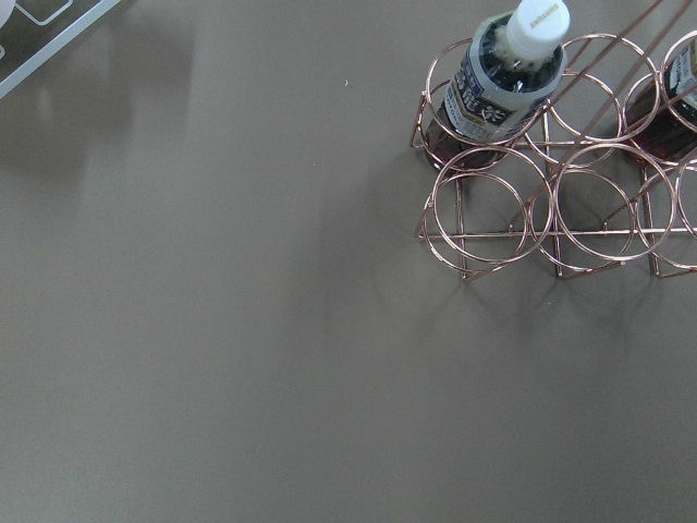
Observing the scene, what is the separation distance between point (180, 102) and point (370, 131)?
191mm

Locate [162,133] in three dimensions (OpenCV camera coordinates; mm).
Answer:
(-182, -128, 496)

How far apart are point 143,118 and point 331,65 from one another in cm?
19.3

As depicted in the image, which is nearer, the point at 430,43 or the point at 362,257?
the point at 362,257

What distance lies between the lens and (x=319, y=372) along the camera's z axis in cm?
45.6

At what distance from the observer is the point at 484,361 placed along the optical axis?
45.4 cm

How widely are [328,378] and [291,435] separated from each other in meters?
0.059

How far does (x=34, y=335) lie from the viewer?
1.533 ft

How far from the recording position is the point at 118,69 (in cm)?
50.8

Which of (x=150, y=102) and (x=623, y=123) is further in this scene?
(x=150, y=102)

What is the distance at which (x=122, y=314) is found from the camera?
0.468 m

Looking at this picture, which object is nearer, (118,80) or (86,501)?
(86,501)

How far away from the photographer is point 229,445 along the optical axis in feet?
1.468

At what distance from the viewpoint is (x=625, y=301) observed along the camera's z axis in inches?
18.11

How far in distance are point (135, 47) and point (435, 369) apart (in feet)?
1.423

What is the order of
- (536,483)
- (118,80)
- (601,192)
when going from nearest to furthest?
(536,483) → (601,192) → (118,80)

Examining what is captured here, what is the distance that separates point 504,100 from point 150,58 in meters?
0.370

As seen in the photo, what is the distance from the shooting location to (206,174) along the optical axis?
0.488m

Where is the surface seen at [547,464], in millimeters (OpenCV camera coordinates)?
(172, 174, 439)

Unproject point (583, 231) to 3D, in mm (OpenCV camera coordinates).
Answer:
(216, -30, 468)

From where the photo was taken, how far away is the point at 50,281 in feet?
1.558

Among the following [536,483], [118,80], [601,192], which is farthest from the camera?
[118,80]

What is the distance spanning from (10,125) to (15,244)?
12.2cm
